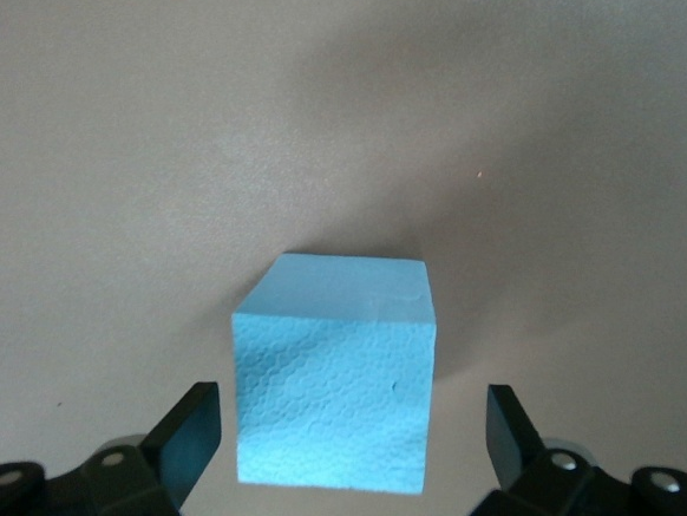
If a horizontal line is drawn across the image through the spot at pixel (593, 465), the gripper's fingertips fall above it.
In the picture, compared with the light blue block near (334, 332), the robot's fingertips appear lower.
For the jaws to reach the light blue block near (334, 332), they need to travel 3 millimeters to the left, 38 millimeters up and 30 millimeters back.
